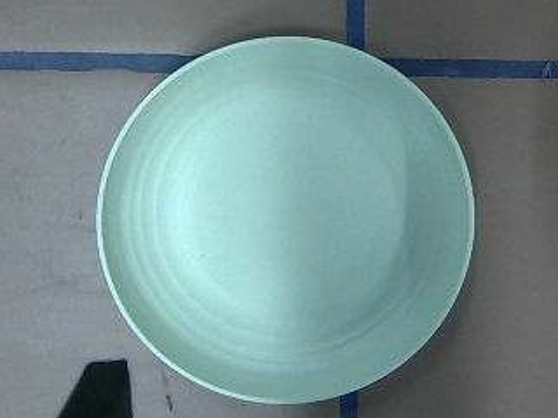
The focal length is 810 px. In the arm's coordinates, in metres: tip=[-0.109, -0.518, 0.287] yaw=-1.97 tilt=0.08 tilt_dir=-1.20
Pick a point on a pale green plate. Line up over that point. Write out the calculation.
Pale green plate: at (288, 209)
Where the gripper would land: (305, 166)
Error right in the picture ≈ -0.010 m
Error up in the picture ≈ -0.024 m
Picture right, in the arm's axes = (cos(yaw), sin(yaw)) = (cos(-1.97), sin(-1.97)) = (-0.389, -0.921)
Picture up, in the arm's axes = (-sin(yaw), cos(yaw)) = (0.921, -0.389)
Move = error right * picture right + error up * picture up = -0.010 * (-0.389, -0.921) + (-0.024) * (0.921, -0.389) = (-0.018, 0.019) m
Goal = tip + move = (-0.109, -0.518) + (-0.018, 0.019) = (-0.127, -0.499) m
Distance to move = sqrt((-0.018)^2 + 0.019^2) = 0.026 m
Lined up already (within 0.02 m)? 0.026 >= 0.02, so no
